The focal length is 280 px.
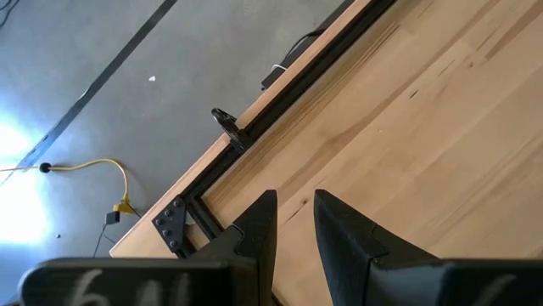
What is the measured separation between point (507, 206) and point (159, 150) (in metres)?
1.481

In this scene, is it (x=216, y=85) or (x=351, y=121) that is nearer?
(x=351, y=121)

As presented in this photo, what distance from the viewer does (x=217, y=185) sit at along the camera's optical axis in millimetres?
418

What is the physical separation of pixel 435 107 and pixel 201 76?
133.1cm

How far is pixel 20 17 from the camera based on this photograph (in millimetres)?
1989

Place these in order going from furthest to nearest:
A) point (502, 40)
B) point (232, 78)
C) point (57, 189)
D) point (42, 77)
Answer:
1. point (42, 77)
2. point (57, 189)
3. point (232, 78)
4. point (502, 40)

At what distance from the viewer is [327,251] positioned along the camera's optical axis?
87mm

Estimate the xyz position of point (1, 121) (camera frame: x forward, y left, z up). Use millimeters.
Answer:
(1919, 1920, 243)

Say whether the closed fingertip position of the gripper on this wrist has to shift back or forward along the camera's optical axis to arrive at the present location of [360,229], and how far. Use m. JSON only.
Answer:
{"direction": "back", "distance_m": 0.037}

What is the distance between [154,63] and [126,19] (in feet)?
1.319

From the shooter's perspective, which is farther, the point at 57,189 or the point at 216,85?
the point at 57,189

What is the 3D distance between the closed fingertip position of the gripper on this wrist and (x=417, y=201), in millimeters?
285

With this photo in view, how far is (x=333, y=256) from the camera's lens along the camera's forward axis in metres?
0.082

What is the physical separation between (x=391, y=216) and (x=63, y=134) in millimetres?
2046

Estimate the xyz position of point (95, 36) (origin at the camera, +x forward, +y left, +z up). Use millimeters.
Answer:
(1754, 1150, 765)

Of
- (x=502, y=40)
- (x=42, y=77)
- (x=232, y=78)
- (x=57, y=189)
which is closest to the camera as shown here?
(x=502, y=40)

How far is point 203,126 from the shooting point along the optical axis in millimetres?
1434

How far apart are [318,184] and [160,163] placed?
1.293 meters

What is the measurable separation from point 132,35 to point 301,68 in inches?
66.04

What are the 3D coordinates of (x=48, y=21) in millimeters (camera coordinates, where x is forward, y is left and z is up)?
(1901, 1572, 935)

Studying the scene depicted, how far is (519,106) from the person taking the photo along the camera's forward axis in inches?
12.55

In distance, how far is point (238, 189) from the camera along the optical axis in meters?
0.408

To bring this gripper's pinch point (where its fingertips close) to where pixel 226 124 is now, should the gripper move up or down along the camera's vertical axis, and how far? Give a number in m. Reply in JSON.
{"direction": "up", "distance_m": 0.063}

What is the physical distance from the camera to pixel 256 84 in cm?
137.8

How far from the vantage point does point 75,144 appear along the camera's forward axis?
168.9 cm

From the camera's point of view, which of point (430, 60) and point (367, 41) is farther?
point (367, 41)

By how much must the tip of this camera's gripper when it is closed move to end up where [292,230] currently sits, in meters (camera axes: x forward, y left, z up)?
(0.268, -0.016, -0.084)
